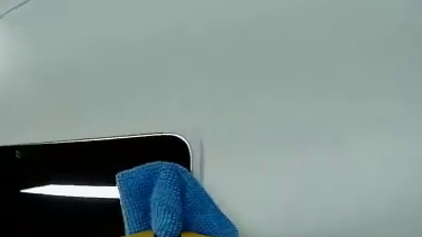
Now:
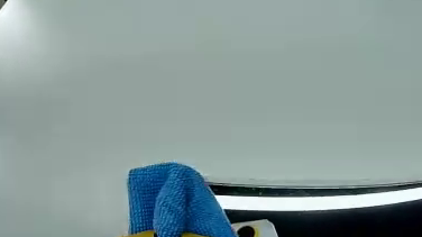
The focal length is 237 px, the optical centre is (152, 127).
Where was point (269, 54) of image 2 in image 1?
[52, 51]
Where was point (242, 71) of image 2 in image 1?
[34, 68]
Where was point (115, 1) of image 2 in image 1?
[0, 30]
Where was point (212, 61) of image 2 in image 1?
[24, 65]
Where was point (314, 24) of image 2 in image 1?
[95, 15]
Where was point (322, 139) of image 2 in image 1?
[59, 102]
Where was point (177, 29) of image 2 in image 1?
[17, 47]
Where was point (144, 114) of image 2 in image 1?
out of view
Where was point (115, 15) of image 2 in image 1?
out of view
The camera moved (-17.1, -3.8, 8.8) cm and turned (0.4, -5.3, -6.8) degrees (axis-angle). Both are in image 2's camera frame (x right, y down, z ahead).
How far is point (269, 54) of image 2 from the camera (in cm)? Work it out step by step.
Same point in image 1: (52, 51)
Lens distortion: too large to triangulate
Estimated depth ~ 16.2 cm
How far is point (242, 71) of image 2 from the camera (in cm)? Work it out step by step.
Same point in image 1: (34, 68)
Lens distortion: too large to triangulate
Estimated depth ~ 16.4 cm
